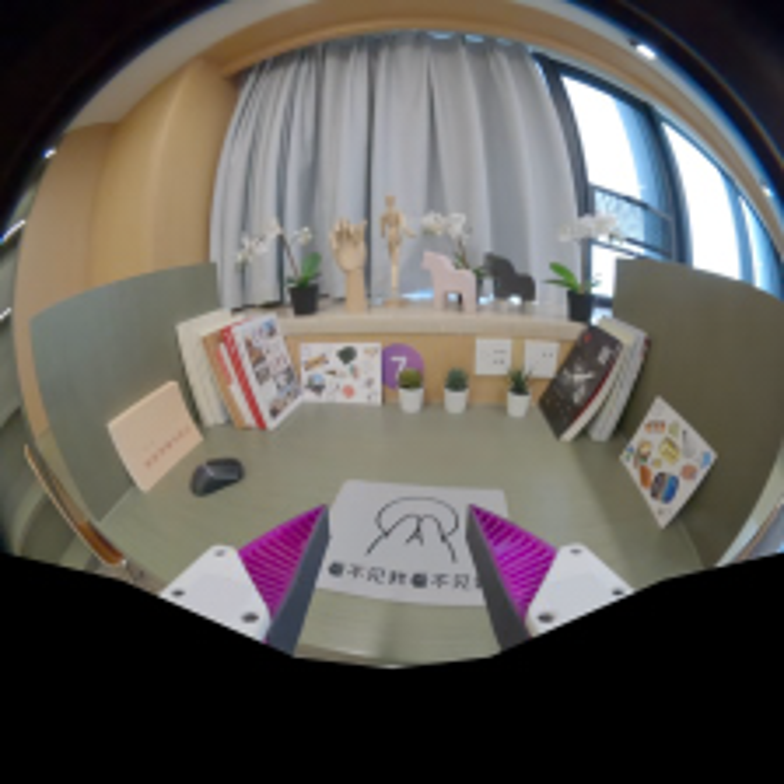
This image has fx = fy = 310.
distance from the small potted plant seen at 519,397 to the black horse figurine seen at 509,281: 286 millimeters.
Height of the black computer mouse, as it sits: 37 millimeters.
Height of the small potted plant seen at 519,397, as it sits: 90 millimeters.
